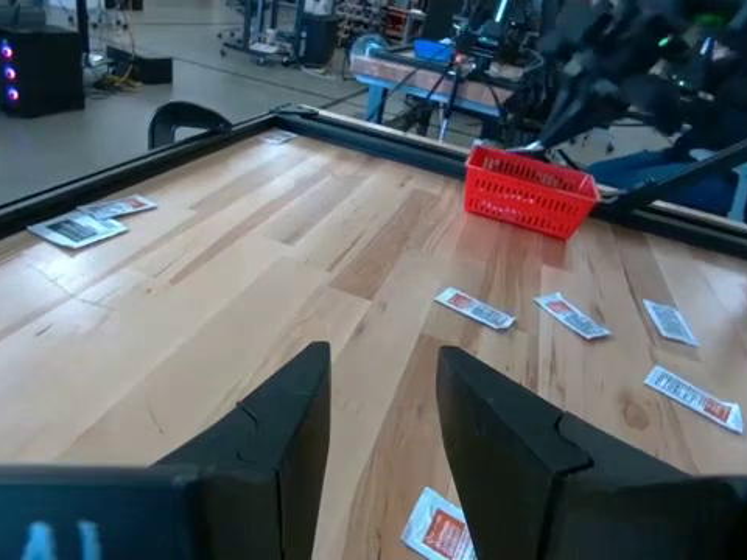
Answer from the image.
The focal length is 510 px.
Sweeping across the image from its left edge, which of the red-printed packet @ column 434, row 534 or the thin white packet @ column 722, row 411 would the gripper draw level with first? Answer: the red-printed packet
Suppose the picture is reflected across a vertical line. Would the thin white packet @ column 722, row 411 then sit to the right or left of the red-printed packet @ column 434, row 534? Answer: left
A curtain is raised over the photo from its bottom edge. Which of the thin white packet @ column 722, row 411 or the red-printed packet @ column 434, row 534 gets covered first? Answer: the red-printed packet
